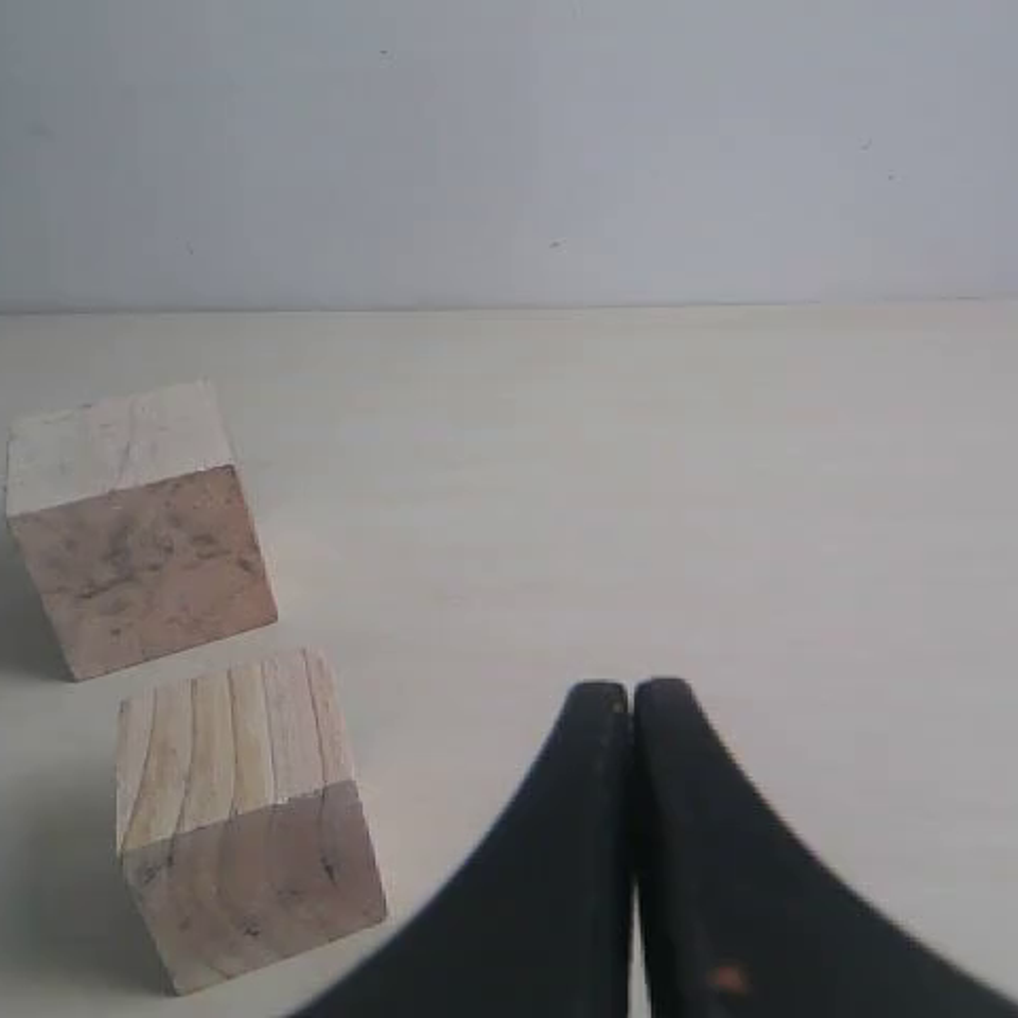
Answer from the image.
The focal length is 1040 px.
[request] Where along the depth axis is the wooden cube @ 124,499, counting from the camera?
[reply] The camera is 364mm from the wooden cube @ 124,499.
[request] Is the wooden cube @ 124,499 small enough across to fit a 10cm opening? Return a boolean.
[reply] True
